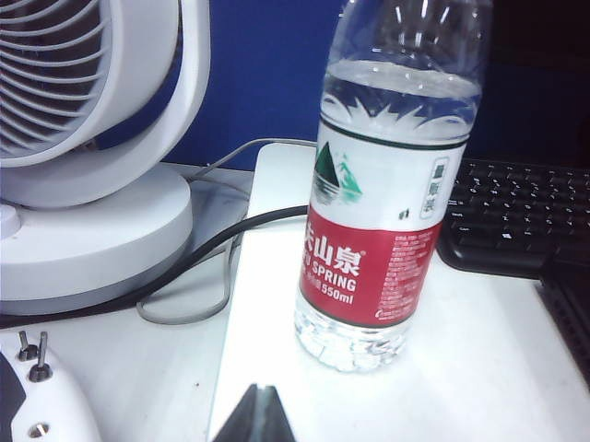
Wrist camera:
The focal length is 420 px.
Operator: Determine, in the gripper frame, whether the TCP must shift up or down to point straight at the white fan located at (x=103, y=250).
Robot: Down
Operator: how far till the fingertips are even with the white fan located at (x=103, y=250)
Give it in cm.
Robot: 14 centimeters
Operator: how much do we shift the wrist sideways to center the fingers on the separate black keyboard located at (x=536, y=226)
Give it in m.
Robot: Right by 0.18 meters
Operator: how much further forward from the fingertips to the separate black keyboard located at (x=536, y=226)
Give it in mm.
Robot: 211 millimeters
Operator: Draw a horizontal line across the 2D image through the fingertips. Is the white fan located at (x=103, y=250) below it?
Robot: No
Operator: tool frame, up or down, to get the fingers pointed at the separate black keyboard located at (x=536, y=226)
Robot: Down
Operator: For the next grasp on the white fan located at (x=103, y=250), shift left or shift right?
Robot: Left
